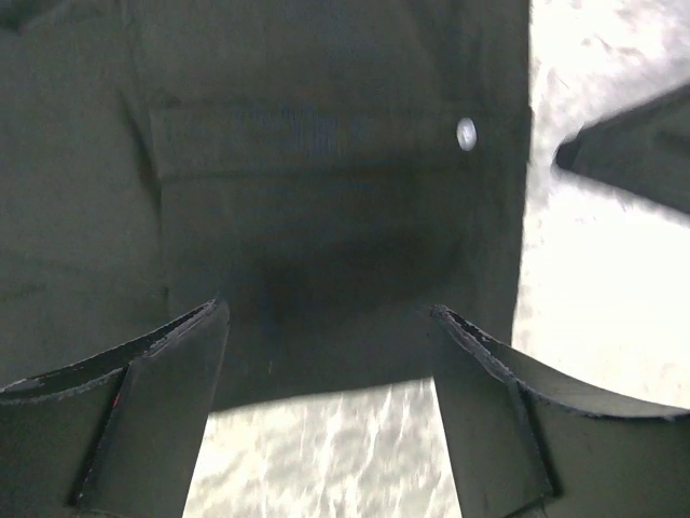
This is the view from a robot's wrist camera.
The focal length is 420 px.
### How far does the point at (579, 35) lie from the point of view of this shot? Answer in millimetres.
240 millimeters

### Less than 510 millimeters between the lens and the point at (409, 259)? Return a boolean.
true

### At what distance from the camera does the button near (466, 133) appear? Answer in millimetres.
230 millimeters

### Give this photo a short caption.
Gripper over dark cloth on a pale surface

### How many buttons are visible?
One

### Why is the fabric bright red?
The fabric isn't red; it is a very dark, blackish colour.

